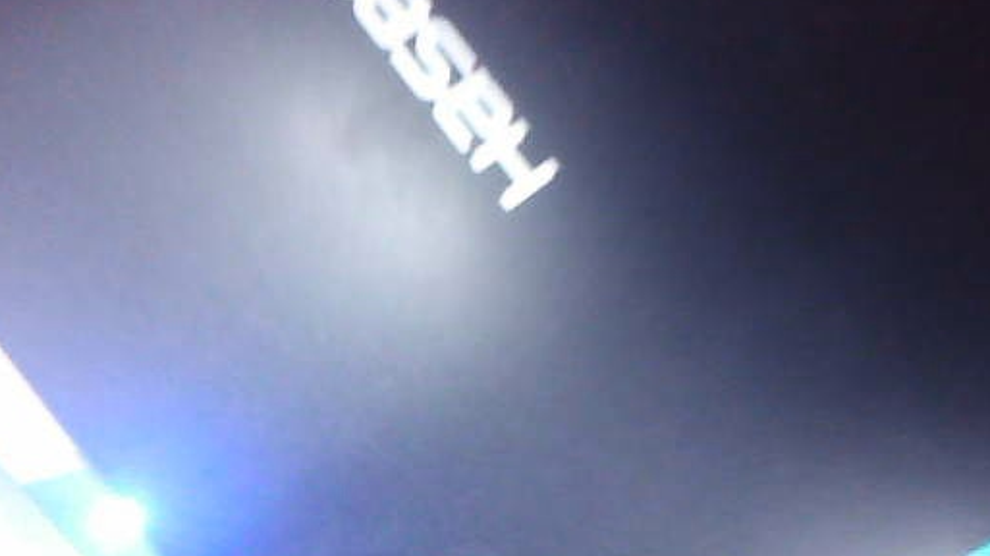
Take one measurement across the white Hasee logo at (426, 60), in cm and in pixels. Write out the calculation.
True size ≈ 1.8 cm
Edge pixels: (402, 80), (462, 34)
Size in the image = √((462 - 402)² + (80 - 34)²) = 76 px
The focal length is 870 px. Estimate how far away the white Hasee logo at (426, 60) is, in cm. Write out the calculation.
Distance = focal length · true size / size in the image = 870 · 1.8 / 76 = 20.6 cm
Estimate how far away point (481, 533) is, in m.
0.217
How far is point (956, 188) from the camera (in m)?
0.189
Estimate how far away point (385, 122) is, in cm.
20.7
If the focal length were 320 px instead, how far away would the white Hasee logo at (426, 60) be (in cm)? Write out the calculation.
Distance = focal length · true size / size in the image = 320 · 1.8 / 76 = 7.6 cm
